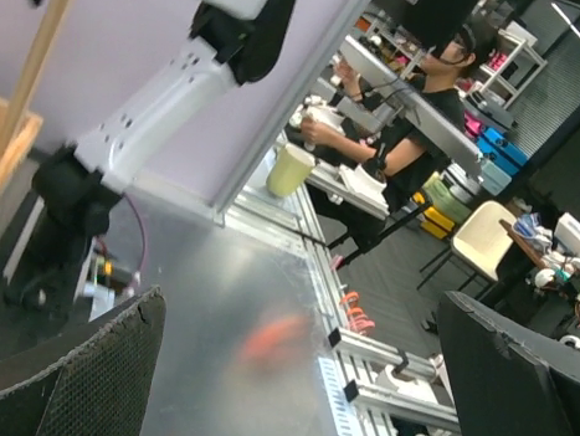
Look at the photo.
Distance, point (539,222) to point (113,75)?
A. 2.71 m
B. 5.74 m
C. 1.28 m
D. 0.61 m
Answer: A
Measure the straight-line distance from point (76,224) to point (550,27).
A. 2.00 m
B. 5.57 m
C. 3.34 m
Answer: B
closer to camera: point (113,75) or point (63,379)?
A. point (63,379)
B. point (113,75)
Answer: A
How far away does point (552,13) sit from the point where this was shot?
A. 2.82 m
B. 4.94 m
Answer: B
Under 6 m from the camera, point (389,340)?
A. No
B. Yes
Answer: B
